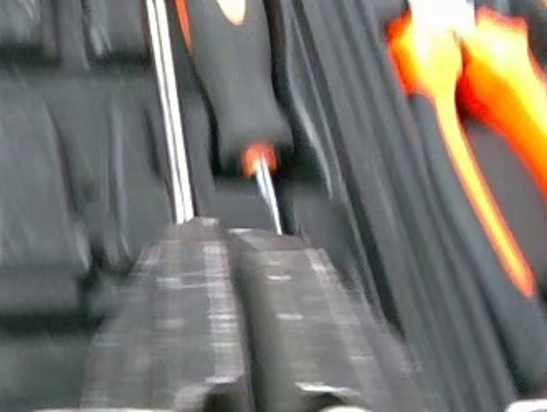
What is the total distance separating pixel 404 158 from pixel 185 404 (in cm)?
11.1

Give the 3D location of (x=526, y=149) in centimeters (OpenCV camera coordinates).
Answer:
(6.6, -1.5, 18.6)

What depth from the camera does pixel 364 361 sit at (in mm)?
68

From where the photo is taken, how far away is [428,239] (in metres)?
0.153

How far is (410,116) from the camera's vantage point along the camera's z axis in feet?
0.557

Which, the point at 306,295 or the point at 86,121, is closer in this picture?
the point at 306,295

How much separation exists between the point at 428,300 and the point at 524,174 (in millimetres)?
56

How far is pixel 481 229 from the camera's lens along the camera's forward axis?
0.521ft

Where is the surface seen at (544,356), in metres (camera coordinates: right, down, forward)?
(0.057, 0.032, 0.148)

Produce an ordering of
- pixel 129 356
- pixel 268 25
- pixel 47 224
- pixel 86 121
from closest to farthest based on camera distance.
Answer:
pixel 129 356 → pixel 47 224 → pixel 86 121 → pixel 268 25

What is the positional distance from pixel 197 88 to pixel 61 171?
4.5 cm

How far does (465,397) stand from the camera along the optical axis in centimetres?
13.7

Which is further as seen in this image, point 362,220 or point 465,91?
point 465,91

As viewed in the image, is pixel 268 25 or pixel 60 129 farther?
pixel 268 25

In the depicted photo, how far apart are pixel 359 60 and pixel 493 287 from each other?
66 millimetres

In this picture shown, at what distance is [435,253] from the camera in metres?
0.151

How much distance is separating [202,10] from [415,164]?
0.225 feet

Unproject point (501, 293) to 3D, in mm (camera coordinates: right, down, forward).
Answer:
(49, 19, 152)

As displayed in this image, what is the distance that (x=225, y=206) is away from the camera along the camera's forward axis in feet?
0.488

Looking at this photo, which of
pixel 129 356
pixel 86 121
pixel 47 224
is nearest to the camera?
pixel 129 356

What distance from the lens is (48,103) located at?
167 millimetres

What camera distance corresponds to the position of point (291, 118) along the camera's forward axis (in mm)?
169

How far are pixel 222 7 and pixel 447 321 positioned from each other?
0.320ft
